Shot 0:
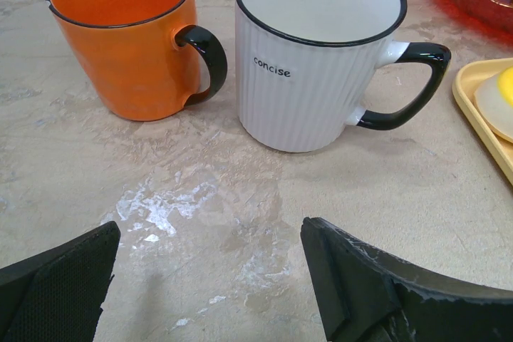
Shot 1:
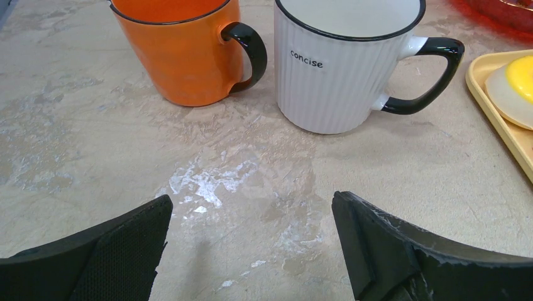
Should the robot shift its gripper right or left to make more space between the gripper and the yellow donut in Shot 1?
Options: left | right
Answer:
left
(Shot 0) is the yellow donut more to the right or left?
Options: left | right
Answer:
right
